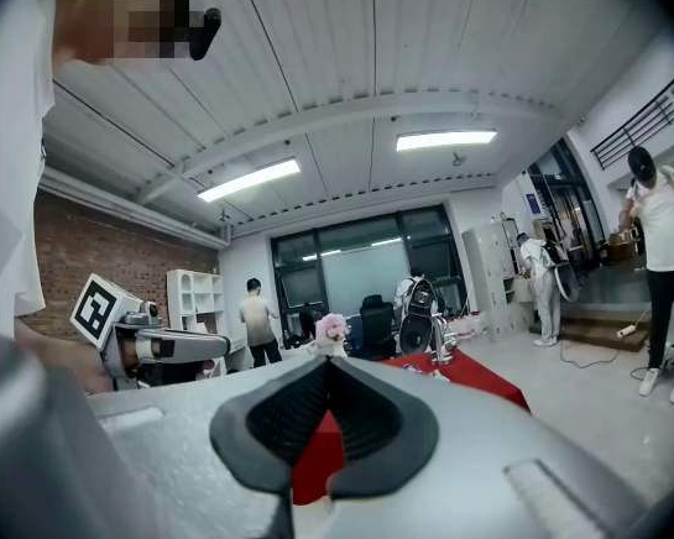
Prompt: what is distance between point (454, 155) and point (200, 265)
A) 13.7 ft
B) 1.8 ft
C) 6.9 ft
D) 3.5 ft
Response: A) 13.7 ft

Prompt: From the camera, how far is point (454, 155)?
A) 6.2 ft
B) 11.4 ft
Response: A) 6.2 ft

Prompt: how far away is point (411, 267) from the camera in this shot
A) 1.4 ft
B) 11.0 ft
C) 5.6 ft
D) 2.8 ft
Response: B) 11.0 ft

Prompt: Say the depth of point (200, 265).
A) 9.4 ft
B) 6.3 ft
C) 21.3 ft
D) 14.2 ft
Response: A) 9.4 ft

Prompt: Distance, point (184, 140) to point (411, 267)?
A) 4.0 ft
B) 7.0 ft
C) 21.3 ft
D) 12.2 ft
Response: D) 12.2 ft

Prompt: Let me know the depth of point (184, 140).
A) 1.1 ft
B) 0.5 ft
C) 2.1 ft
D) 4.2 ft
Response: D) 4.2 ft

